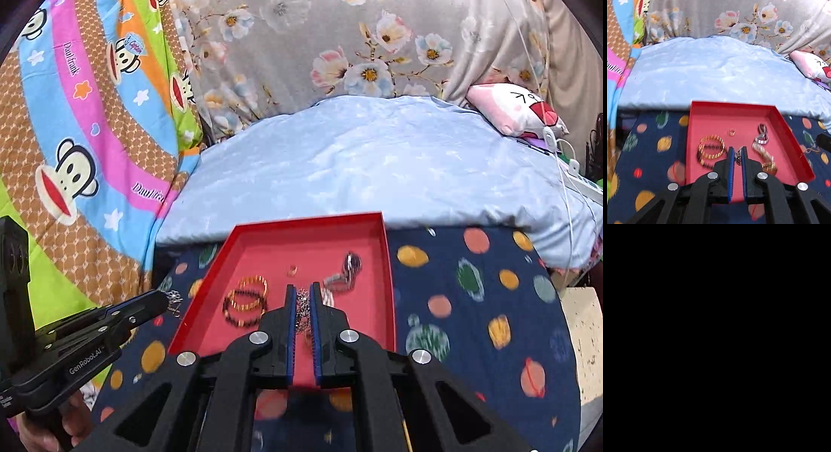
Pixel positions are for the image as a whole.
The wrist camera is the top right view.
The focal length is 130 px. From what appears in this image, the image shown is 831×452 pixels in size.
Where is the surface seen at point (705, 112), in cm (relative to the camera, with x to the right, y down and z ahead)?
(-3.6, 0.2, 35.0)

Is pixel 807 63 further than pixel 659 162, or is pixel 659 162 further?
pixel 807 63

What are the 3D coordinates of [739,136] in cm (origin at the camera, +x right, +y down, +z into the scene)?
(5.2, 6.1, 31.9)

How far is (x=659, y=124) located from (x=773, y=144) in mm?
306

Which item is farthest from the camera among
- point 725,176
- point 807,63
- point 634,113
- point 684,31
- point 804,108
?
point 684,31

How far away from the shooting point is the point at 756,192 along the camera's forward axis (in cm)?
6.5

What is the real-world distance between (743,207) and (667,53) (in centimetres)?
74.6

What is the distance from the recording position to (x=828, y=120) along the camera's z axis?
43.7cm

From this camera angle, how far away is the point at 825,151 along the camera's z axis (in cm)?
29.9

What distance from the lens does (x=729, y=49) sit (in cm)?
85.3

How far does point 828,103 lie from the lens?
0.54 m

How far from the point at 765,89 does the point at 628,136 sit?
48.3 cm

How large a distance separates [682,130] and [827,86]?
1.15m

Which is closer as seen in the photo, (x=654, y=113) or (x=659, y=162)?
(x=659, y=162)

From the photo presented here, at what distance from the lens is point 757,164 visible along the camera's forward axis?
0.297 ft

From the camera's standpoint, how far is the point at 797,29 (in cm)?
79.8

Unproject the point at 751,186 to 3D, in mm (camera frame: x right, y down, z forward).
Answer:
(19, 47, 71)

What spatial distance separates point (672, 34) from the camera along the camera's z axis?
888 mm

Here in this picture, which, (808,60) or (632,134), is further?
(808,60)

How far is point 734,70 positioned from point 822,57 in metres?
1.05

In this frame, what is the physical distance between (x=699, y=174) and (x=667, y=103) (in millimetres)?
202

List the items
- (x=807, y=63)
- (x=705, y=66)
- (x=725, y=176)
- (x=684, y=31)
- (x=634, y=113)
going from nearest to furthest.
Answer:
(x=725, y=176) < (x=634, y=113) < (x=705, y=66) < (x=807, y=63) < (x=684, y=31)

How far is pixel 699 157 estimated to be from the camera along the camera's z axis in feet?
0.83
